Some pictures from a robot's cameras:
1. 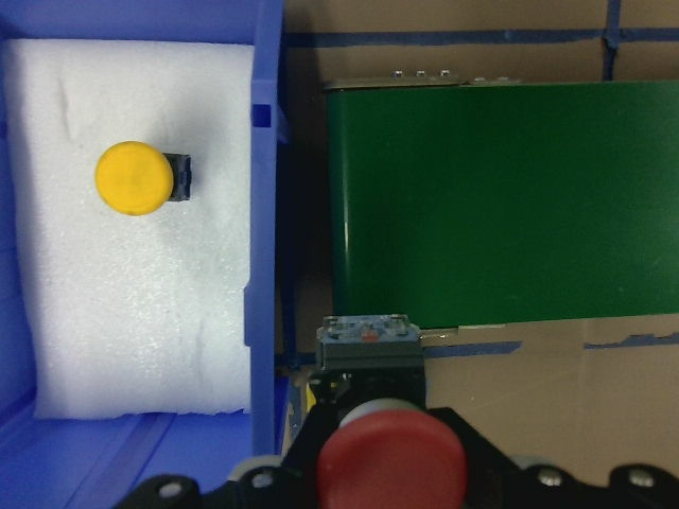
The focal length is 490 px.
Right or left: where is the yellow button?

left

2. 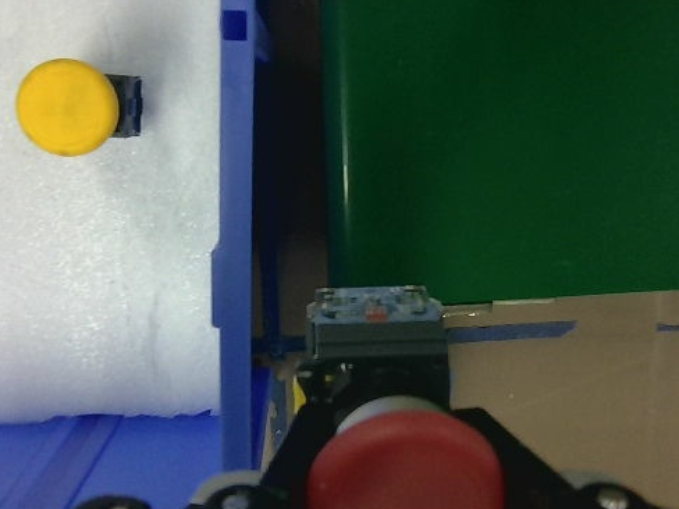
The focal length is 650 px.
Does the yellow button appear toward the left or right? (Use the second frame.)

left

